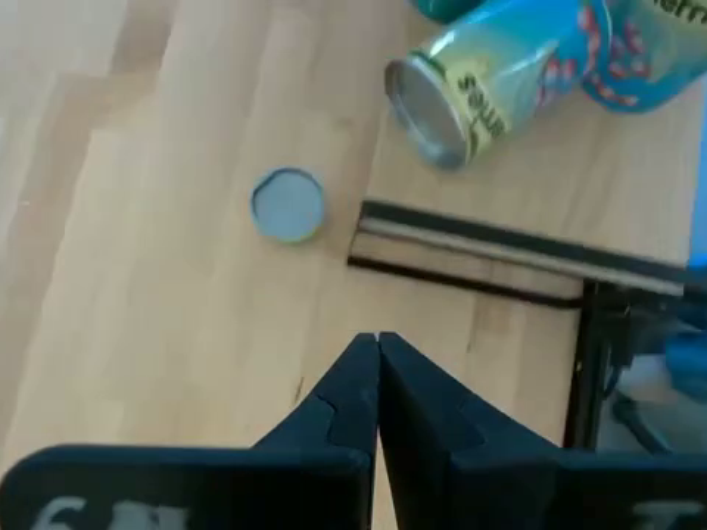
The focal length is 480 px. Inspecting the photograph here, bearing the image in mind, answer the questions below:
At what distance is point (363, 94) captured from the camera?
0.461 metres

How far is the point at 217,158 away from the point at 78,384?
0.237 metres

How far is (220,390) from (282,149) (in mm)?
227

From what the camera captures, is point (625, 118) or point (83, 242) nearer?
point (625, 118)

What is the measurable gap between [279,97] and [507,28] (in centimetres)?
26.1

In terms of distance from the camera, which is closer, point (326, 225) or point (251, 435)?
point (251, 435)

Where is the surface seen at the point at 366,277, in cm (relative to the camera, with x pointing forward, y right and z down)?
(43.4, 1.1, 1.1)

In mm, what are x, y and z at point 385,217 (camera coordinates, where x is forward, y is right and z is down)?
(255, 16, -25)

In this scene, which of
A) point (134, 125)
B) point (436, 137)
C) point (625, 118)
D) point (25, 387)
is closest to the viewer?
point (436, 137)

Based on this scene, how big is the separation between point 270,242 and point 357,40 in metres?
0.218

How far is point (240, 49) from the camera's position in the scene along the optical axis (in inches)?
18.09

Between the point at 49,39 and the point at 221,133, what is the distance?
198 mm

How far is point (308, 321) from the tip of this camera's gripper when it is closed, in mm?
319

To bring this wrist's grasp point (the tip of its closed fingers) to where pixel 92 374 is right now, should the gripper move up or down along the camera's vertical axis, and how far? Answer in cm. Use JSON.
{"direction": "down", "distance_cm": 7.6}

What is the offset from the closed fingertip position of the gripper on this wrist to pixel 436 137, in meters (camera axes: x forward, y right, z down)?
(0.160, 0.042, -0.091)

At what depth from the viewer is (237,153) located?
0.443m

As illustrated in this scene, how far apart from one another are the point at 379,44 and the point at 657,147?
27.3 centimetres

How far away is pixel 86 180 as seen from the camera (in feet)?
1.409

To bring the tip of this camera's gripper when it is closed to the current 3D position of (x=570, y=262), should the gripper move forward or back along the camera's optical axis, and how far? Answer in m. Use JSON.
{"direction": "forward", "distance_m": 0.156}

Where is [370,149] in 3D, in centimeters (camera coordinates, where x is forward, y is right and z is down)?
(45.3, 1.5, -10.9)

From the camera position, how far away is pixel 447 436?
0.062m

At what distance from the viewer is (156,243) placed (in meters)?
0.425

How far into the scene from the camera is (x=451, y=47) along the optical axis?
9.46 inches

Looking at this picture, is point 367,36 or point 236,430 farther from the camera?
point 367,36

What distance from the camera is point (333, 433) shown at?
6.1cm

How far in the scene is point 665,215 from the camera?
29.9cm

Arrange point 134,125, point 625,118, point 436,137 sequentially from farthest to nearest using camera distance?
1. point 134,125
2. point 625,118
3. point 436,137
